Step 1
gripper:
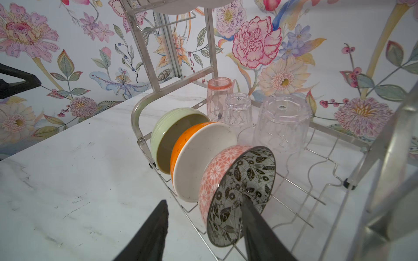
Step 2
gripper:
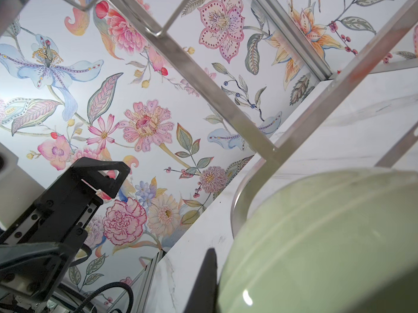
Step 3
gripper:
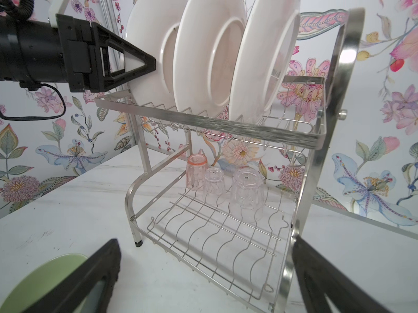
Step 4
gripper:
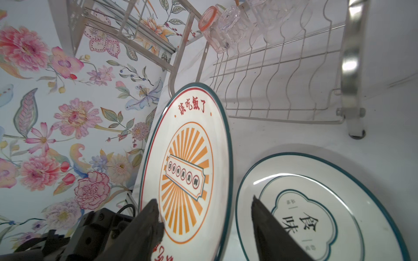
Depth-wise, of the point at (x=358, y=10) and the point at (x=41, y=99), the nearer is the point at (x=358, y=10).
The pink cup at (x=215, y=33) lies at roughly 34.8 centimeters from the camera.
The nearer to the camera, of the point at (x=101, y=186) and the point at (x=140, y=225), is the point at (x=140, y=225).
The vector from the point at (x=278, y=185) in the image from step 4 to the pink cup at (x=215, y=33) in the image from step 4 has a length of 33.1 centimeters.
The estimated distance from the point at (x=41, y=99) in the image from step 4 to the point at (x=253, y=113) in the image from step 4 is 73.6 centimeters.
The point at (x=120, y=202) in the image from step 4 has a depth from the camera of 72.8 centimeters.
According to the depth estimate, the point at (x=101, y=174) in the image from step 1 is 35.8 centimeters from the camera.
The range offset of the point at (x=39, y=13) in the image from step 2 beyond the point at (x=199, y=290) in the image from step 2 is 45.6 centimeters.
